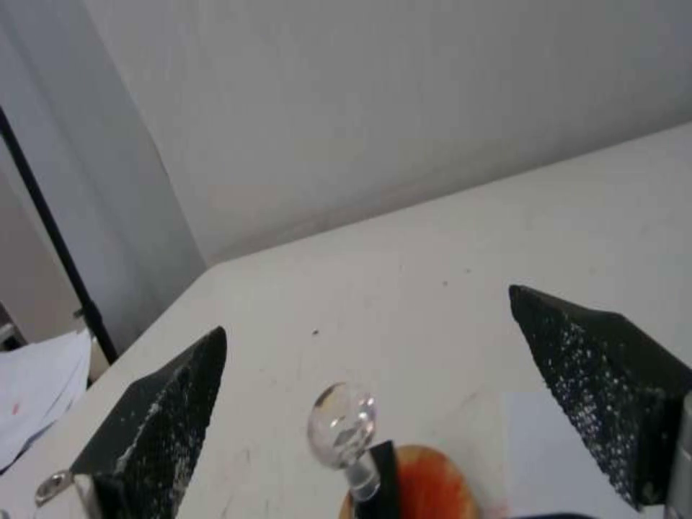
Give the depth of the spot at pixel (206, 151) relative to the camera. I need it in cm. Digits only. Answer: 58.6
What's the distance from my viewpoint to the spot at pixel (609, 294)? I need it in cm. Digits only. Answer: 22.7
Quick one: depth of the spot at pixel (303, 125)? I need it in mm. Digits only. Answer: 505
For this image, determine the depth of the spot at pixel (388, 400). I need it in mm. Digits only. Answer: 237
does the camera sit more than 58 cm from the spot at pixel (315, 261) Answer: no
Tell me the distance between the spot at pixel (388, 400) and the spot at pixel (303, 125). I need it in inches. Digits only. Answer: 14.1
